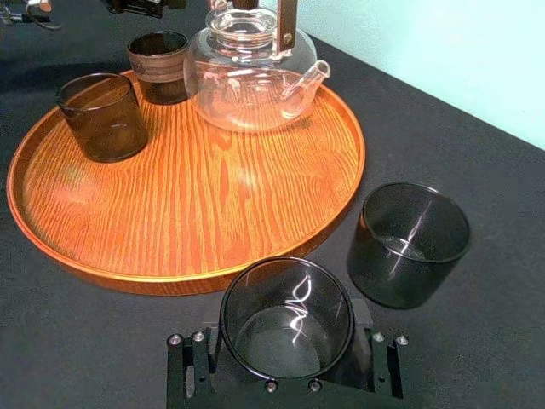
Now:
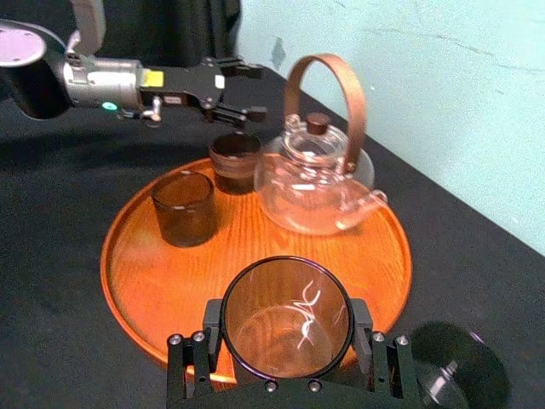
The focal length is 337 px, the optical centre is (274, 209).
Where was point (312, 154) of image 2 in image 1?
[244, 32]
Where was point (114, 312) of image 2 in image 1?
[28, 234]
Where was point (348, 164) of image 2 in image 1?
[284, 35]
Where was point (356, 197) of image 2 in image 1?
[298, 77]
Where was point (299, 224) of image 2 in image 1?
[240, 121]
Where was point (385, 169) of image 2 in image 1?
[331, 64]
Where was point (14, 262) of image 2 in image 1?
out of view
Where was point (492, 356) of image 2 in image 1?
[454, 208]
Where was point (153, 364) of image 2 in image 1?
[86, 283]
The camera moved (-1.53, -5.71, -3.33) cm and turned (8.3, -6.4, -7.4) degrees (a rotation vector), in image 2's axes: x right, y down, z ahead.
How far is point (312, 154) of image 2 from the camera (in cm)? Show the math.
In image 1: (244, 32)
Lens distortion: small
Corrected for the turn = (244, 32) rotated by (-8.3, 6.4, 7.4) degrees = (301, 90)
Parallax in y = 90 − 154 = -64 px
Pixels from centre = 90 − 209 = -119 px
Depth = (focal length × move down − pixels from centre × move ahead) / parallax = (337 × (-5.71) − (-119) × (-3.33)) / (-64) = (-1924.27 − 396.27) / (-64) = -2320.54 / (-64) = 36.3 cm
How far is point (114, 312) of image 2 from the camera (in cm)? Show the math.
In image 1: (28, 234)
Lens distortion: small
Corrected for the turn = (28, 234) rotated by (-8.3, 6.4, 7.4) degrees = (75, 252)
Parallax in y = 252 − 312 = -60 px
Pixels from centre = 252 − 209 = 43 px
Depth = (focal length × move down − pixels from centre × move ahead) / parallax = (337 × (-5.71) − 43 × (-3.33)) / (-60) = (-1924.27 − (-143.19)) / (-60) = -1781.08 / (-60) = 29.7 cm
